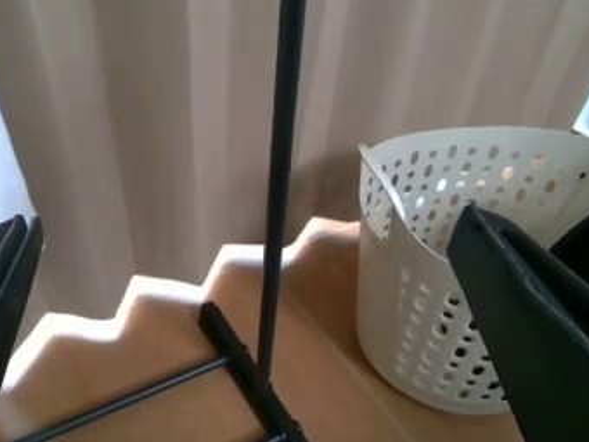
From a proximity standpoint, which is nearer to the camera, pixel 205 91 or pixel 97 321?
pixel 205 91

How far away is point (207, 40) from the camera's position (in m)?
0.78

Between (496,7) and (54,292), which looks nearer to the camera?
(54,292)

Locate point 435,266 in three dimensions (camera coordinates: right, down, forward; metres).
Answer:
(0.167, 0.055, 0.720)

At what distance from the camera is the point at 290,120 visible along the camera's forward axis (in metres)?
0.56

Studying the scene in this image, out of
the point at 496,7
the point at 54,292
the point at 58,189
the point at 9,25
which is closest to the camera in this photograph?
the point at 9,25

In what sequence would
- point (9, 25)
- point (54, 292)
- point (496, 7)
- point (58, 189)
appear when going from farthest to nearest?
point (496, 7) → point (54, 292) → point (58, 189) → point (9, 25)

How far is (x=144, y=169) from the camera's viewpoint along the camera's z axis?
865 millimetres

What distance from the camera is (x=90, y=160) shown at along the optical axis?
0.75 meters

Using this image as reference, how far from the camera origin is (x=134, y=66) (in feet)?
2.46

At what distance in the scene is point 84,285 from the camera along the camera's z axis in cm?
87.8

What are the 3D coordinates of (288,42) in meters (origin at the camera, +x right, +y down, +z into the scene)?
(-0.007, -0.155, 0.509)

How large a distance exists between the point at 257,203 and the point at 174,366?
336mm

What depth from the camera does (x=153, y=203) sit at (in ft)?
2.99

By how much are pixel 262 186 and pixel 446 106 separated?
0.40 metres

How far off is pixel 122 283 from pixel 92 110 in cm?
35.2

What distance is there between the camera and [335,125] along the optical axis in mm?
1062

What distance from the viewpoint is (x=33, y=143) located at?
668 mm

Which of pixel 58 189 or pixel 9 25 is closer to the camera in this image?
pixel 9 25

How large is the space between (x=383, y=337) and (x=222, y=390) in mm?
273

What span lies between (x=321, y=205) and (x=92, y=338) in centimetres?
53.0

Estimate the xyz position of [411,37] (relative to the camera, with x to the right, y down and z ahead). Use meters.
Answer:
(0.181, -0.293, 0.964)

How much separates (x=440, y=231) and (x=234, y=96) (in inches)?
18.28
